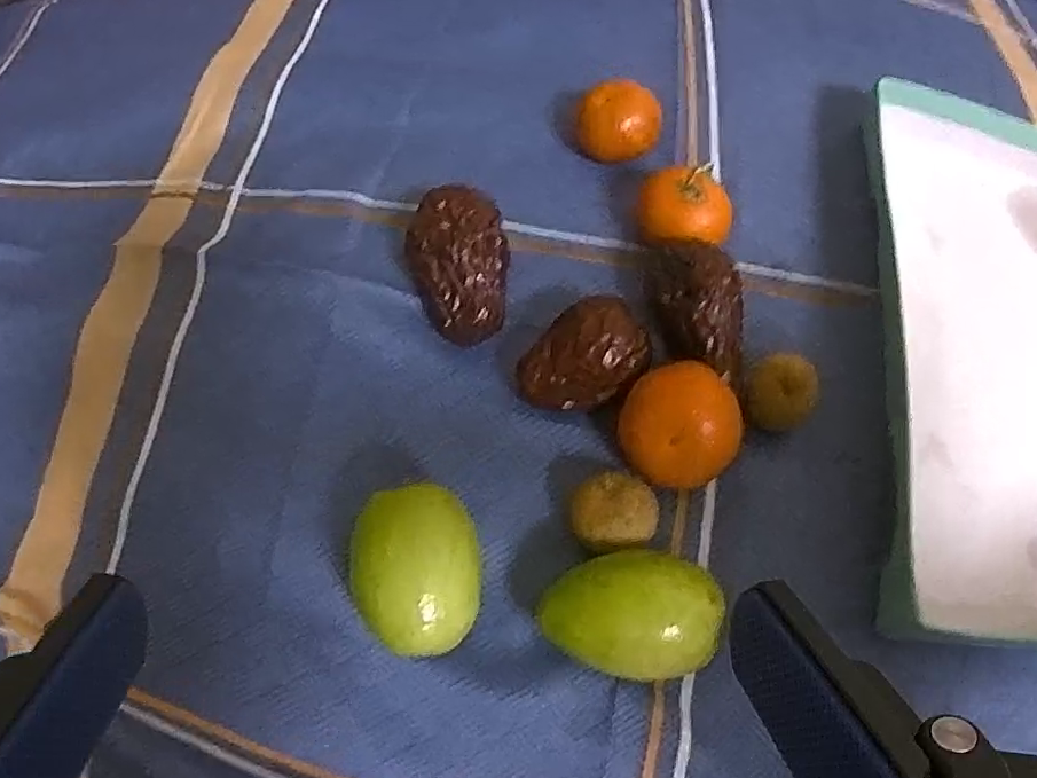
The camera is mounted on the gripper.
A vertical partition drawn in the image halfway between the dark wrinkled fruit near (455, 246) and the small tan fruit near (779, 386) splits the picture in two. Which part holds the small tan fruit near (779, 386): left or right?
Right.

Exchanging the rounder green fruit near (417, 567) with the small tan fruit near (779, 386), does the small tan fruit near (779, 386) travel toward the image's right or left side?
Left.

